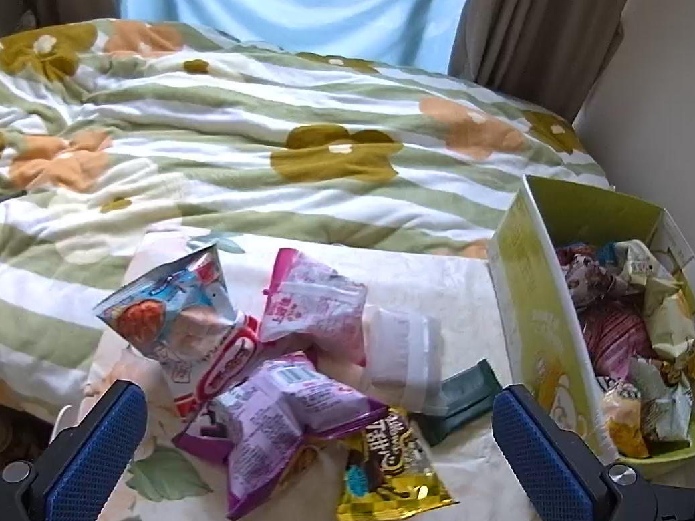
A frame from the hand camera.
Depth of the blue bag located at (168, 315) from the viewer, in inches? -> It's about 11.2 in away.
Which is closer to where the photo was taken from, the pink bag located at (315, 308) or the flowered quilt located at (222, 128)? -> Going with the pink bag.
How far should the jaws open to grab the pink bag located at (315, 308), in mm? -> Looks like 88 mm.
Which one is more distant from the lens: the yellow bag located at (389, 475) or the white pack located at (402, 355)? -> Looks like the white pack.
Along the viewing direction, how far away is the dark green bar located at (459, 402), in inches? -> Depth: 13.4 in.
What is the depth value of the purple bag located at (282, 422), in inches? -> Around 9.5 in.
